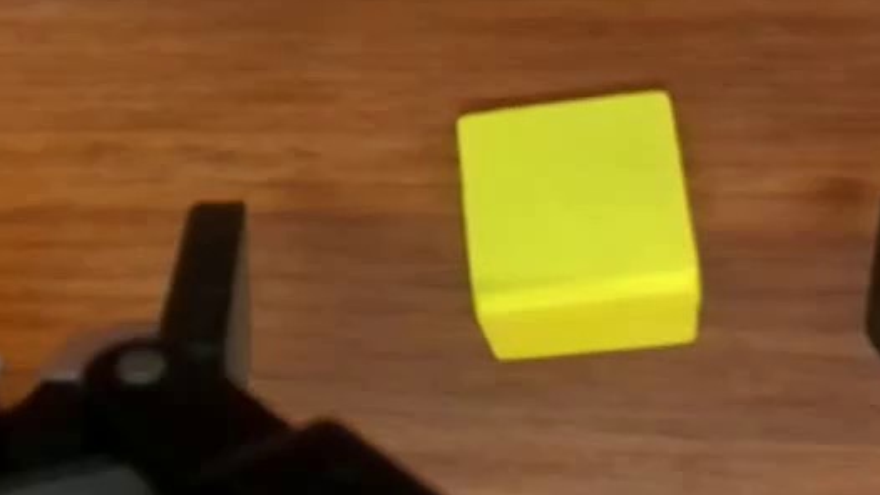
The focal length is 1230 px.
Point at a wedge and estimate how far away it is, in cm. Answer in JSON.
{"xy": [578, 219], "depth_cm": 16.9}
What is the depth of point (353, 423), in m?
0.193
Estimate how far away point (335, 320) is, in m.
0.187
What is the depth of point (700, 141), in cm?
17.2
